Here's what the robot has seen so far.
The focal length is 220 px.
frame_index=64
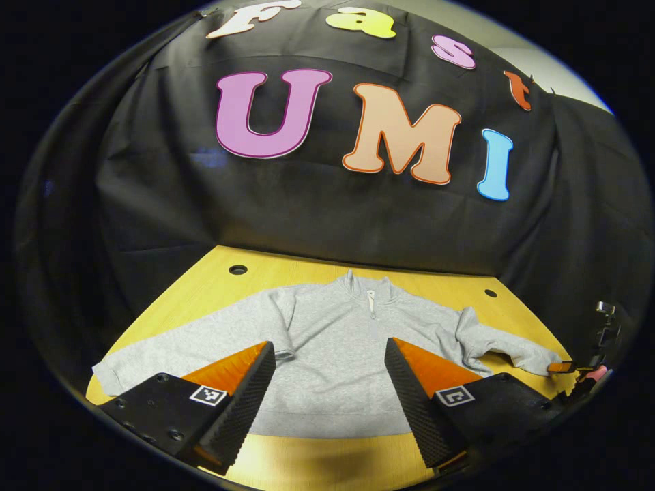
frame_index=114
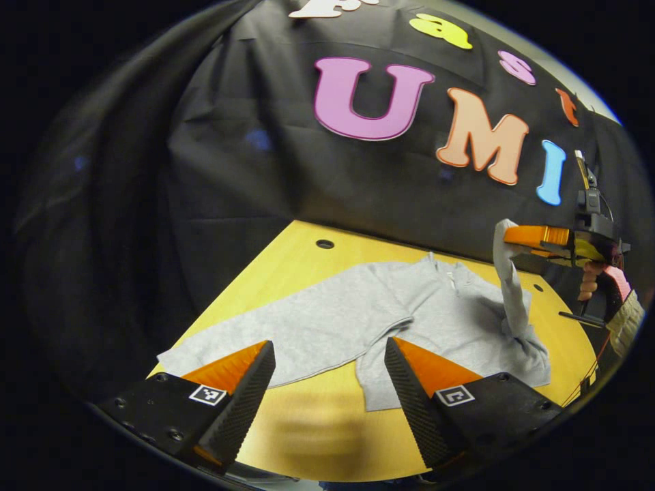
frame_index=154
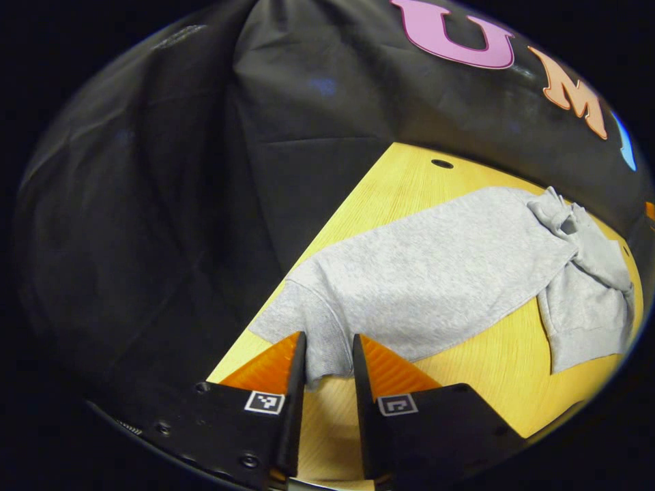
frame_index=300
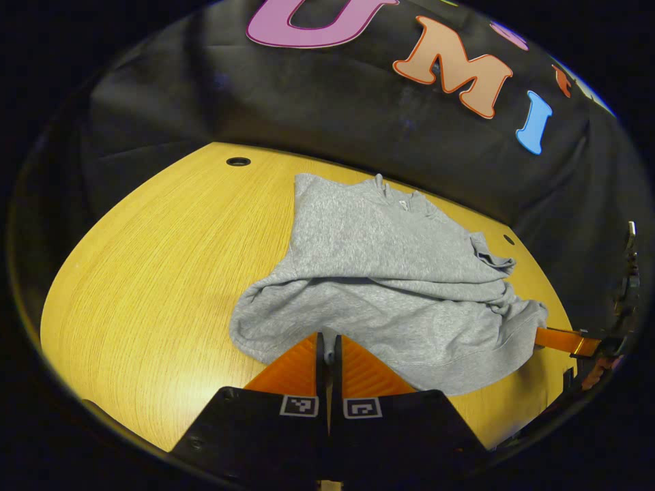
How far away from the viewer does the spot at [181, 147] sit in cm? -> 42.0 cm
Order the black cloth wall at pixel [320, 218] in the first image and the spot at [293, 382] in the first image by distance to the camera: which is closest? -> The spot at [293, 382] in the first image
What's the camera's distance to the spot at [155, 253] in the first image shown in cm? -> 53.1 cm
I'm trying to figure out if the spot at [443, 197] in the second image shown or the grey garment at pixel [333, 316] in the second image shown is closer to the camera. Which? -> The grey garment at pixel [333, 316] in the second image shown
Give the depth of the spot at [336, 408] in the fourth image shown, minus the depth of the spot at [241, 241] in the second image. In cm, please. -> -59.1 cm
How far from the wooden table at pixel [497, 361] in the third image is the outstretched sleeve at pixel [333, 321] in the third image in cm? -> 14.1 cm
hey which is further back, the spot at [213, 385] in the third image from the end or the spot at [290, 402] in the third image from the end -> The spot at [290, 402] in the third image from the end
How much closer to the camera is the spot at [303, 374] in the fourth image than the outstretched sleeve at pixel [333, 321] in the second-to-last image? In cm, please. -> 5.4 cm
